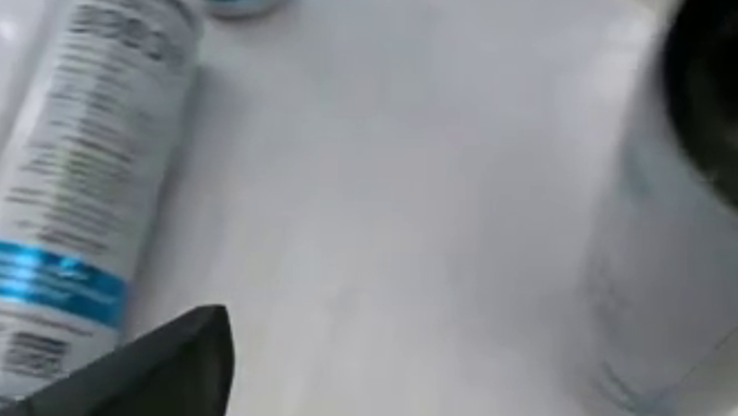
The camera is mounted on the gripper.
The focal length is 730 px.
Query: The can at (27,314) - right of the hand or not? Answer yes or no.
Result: No
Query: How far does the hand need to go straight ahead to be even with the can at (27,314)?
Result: Around 9.6 centimetres
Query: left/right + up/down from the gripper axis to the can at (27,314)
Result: 12.9 centimetres left, 4.5 centimetres down
